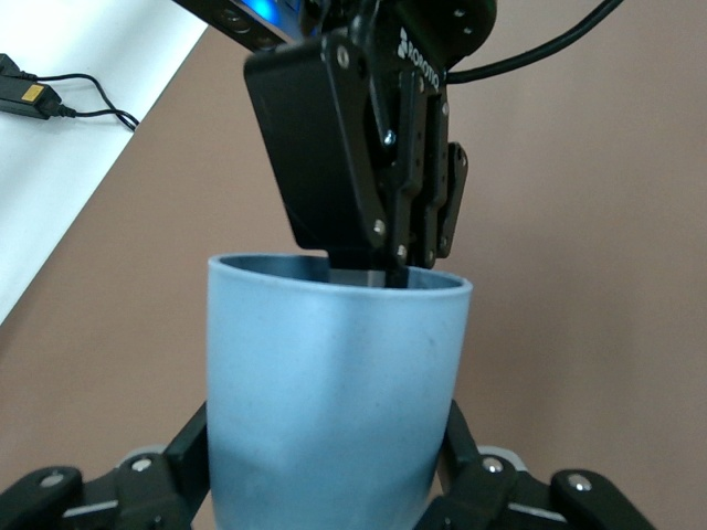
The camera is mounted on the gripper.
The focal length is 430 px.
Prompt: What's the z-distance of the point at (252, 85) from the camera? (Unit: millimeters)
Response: 118 mm

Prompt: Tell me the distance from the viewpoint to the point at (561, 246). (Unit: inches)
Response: 19.5 in

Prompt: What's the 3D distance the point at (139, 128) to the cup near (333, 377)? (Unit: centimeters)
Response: 62.3 cm

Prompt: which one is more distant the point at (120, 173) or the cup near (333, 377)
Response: the point at (120, 173)

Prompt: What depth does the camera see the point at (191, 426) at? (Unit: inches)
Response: 5.2 in

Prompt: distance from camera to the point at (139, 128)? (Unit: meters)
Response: 0.598 m

